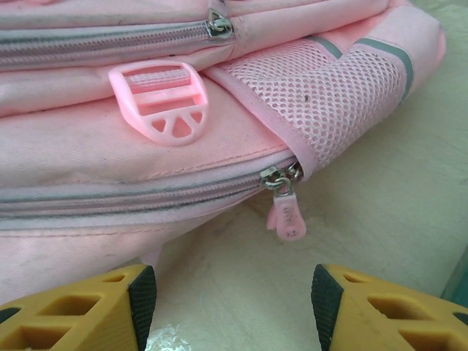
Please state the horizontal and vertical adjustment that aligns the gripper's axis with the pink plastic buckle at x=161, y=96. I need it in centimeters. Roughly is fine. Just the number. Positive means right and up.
-3, 5
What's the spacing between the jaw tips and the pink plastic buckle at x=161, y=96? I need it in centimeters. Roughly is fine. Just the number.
7
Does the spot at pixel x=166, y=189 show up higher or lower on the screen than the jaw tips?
higher
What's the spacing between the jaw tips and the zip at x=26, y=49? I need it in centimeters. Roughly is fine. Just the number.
11
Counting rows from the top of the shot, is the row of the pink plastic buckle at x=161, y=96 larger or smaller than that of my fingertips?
smaller
